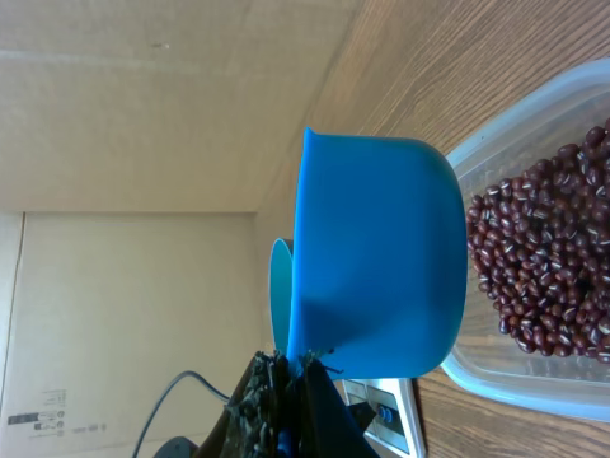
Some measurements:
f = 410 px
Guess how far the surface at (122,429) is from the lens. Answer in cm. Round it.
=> about 105 cm
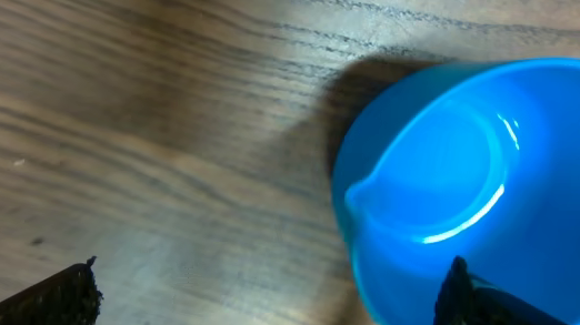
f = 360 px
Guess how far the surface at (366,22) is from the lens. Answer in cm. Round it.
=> about 12 cm
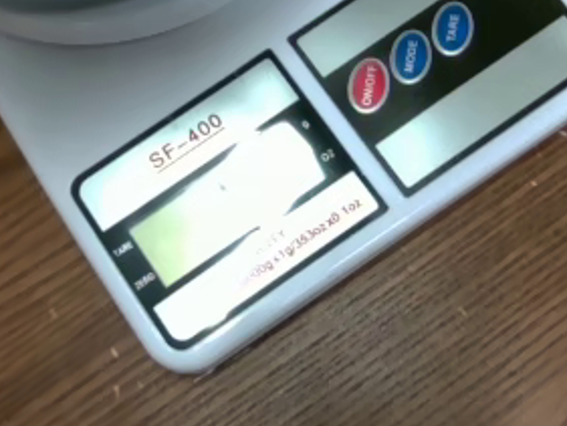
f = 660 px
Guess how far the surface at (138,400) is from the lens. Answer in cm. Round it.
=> about 18 cm
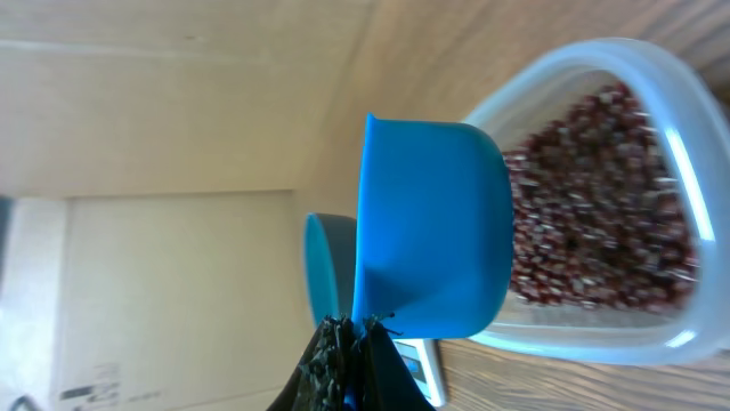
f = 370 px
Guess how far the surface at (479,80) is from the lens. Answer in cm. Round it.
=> about 29 cm
